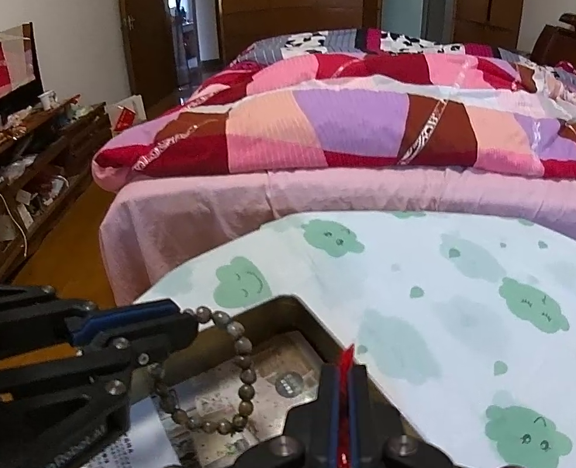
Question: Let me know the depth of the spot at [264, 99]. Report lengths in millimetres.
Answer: 810

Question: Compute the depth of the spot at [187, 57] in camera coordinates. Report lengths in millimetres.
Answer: 4021

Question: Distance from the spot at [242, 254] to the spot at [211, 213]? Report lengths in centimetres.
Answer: 46.8

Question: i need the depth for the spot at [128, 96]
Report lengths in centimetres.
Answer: 293.3

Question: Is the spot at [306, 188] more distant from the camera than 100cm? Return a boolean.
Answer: False

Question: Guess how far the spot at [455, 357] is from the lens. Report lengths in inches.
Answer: 8.5

